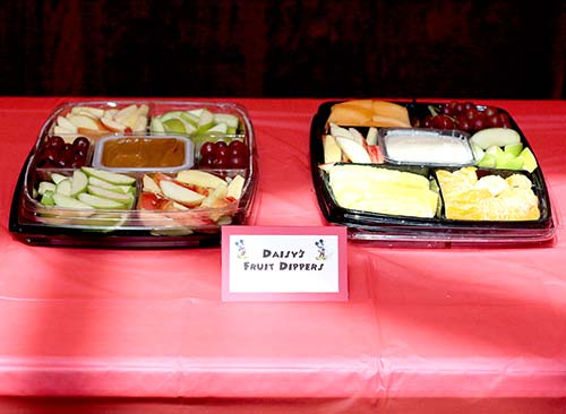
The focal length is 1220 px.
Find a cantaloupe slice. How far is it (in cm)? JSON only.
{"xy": [369, 113], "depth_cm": 174.4}
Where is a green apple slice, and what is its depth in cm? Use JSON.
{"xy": [109, 177], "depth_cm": 151.1}
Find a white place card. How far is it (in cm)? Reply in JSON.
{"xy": [284, 264], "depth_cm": 137.8}
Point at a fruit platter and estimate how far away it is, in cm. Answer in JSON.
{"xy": [136, 174], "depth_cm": 153.2}
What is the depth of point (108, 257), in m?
1.446
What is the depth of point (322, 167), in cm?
156.5
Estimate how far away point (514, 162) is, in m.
1.605
